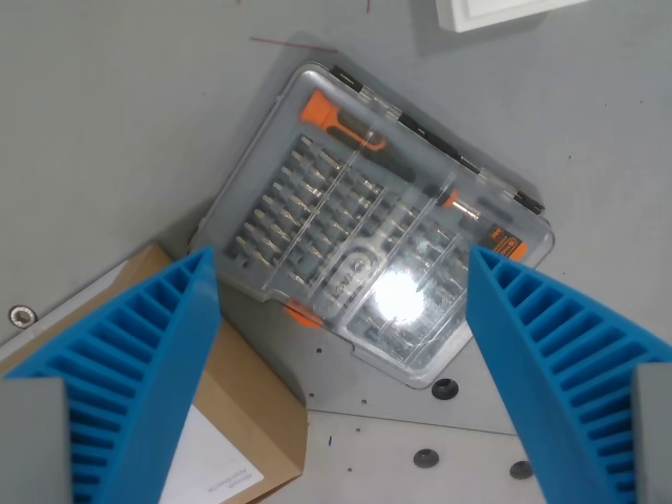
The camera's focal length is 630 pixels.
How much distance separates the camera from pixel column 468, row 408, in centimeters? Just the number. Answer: 44
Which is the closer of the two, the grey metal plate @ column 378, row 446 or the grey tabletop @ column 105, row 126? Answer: grey tabletop
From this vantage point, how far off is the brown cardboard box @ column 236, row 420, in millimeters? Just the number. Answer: 358
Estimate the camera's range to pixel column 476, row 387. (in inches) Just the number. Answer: 17
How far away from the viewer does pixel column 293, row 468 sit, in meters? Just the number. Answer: 0.38
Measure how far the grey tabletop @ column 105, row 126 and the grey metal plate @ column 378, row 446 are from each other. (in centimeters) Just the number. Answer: 28
